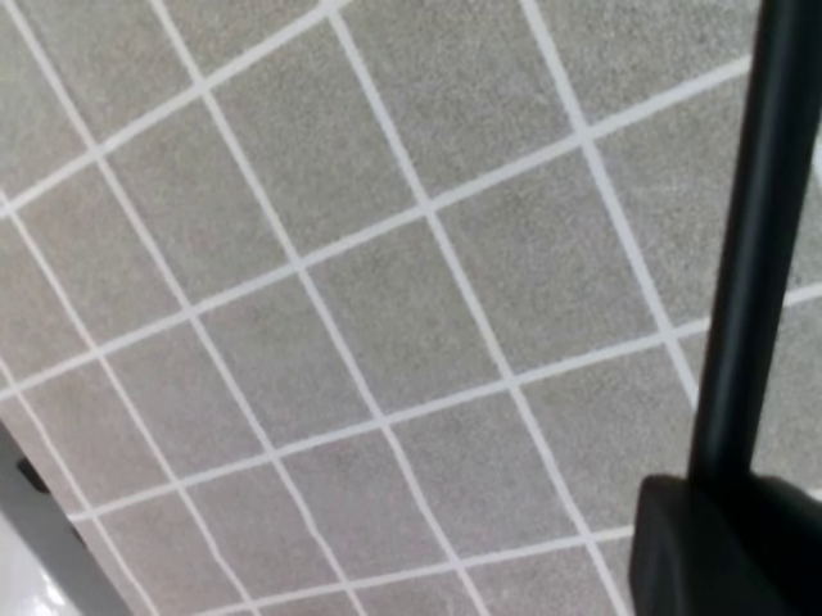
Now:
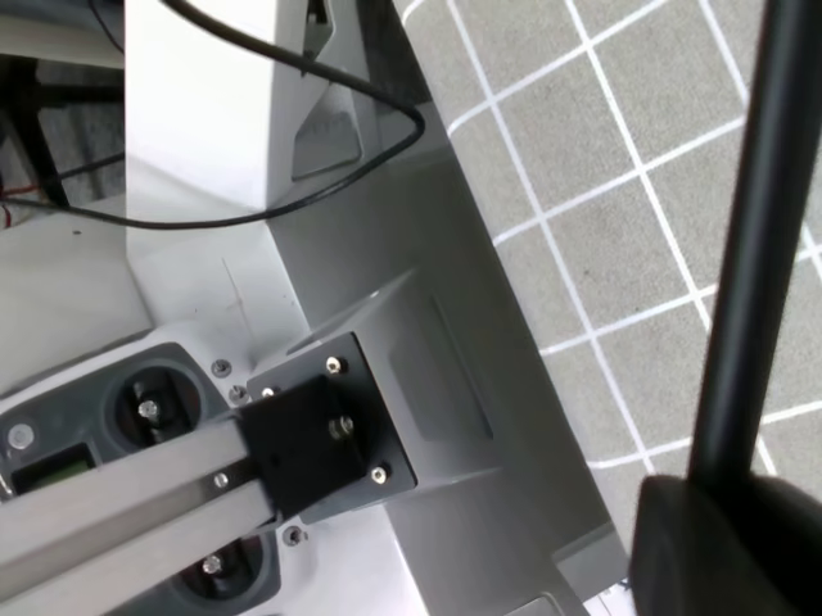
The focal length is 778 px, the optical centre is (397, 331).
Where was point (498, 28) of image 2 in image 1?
out of view
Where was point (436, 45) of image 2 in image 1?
out of view
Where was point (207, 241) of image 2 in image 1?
out of view
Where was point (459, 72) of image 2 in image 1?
out of view
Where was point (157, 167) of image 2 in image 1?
out of view
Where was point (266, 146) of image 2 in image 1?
out of view
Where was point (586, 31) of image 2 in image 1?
out of view
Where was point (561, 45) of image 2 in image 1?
out of view
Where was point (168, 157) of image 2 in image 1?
out of view
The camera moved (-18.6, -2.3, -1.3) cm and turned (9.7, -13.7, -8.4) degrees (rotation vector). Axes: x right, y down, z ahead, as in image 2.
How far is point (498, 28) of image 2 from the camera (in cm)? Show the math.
In image 1: out of view, so can't triangulate
Estimated depth ≈ 32.7 cm
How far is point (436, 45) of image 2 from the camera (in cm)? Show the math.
In image 1: out of view, so can't triangulate
Estimated depth ≈ 34.3 cm
